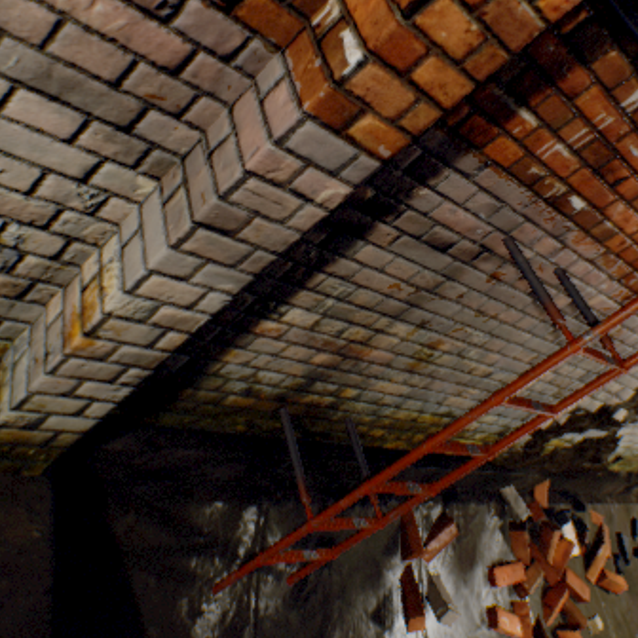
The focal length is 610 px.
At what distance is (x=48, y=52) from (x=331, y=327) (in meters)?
1.42

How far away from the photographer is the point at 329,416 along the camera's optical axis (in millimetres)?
3008

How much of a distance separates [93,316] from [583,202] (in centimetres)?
163

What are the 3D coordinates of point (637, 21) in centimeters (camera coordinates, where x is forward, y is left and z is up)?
(130, -77, 71)

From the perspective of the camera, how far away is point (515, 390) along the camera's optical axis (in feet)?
6.64

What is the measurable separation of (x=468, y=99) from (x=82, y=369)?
126cm

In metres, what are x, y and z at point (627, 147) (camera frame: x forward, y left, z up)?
(1.85, -1.01, 0.56)

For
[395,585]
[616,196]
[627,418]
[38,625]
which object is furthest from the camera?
[627,418]

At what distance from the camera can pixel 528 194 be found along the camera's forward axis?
195cm

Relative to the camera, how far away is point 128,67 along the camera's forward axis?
1225 mm

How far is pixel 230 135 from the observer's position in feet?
4.37

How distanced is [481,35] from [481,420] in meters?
2.91

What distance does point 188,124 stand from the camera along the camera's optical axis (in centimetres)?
139

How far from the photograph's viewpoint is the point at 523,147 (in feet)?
5.70

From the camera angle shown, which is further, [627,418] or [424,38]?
[627,418]

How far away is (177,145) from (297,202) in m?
0.33

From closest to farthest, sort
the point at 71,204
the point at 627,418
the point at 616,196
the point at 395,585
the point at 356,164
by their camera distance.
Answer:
the point at 356,164 → the point at 71,204 → the point at 616,196 → the point at 395,585 → the point at 627,418

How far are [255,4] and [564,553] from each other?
4.97m

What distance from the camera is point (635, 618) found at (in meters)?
5.78

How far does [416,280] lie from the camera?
222cm

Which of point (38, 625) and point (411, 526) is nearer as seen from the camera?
point (38, 625)

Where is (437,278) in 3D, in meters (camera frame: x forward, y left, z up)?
(2.25, -0.45, 0.16)
